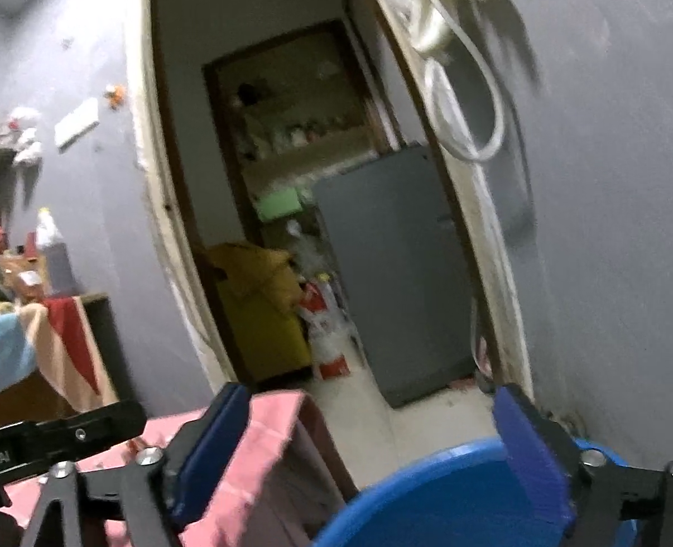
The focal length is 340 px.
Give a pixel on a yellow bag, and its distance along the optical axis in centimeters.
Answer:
(265, 305), 169.2 centimeters

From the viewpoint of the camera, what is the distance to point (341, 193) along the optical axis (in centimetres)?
107.8

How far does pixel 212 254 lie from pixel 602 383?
1724 millimetres

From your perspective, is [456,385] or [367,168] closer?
[367,168]

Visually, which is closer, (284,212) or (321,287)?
(321,287)

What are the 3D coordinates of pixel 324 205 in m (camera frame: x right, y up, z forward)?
(-0.040, 0.217, 1.078)

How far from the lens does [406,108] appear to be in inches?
58.14

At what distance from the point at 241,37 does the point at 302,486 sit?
2.397 metres

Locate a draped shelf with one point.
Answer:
(35, 344)

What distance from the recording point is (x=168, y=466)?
2.68 inches

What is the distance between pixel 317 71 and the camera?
191.2cm

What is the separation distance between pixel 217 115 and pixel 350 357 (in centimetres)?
164.2

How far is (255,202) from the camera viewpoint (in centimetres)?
191.1

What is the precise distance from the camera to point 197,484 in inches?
2.74

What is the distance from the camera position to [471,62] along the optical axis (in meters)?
0.638

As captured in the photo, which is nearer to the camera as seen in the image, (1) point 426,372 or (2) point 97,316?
(2) point 97,316

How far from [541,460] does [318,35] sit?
2.448 metres

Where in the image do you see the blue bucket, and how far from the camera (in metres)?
(426, 528), 0.272 metres

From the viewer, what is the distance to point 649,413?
0.380m

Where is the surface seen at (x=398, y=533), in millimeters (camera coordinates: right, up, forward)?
(56, -257, 264)
